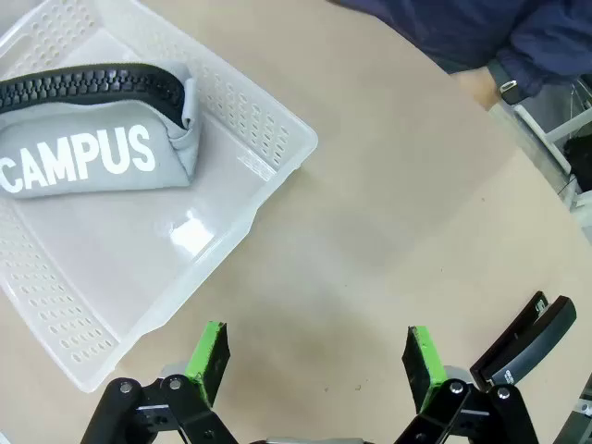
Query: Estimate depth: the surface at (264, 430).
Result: About 0.223 meters.
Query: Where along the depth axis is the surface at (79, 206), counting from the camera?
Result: About 0.253 meters.
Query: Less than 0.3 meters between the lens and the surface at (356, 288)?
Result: Yep.
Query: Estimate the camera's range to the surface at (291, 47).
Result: About 0.282 meters.
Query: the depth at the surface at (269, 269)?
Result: About 0.244 meters.
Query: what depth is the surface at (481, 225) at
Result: About 0.251 meters.
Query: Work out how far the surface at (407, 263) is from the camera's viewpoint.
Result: About 0.245 meters.
